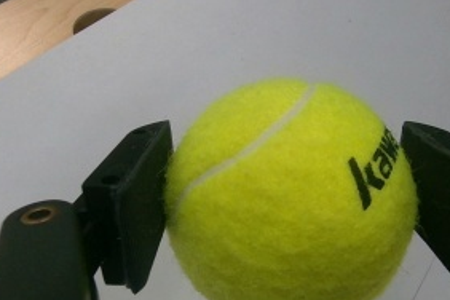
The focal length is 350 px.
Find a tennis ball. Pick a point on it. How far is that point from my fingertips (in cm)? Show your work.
Where the fingertips would meet: at (278, 160), depth ≈ 10.8 cm
Tennis ball: at (289, 192), depth ≈ 7.8 cm
Forward = object depth − fingertip depth = 7.8 − 10.8 = -3.0 cm
Right of the fingertips ≈ 0.1 cm
Down from the fingertips ≈ 0.8 cm
Distance = √(forward² + right² + down²) = √((-3.0)² + 0.1² + 0.8²) = 3.1 cm
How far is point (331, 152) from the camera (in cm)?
8.1
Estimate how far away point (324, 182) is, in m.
0.079
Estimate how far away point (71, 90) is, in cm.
24.0
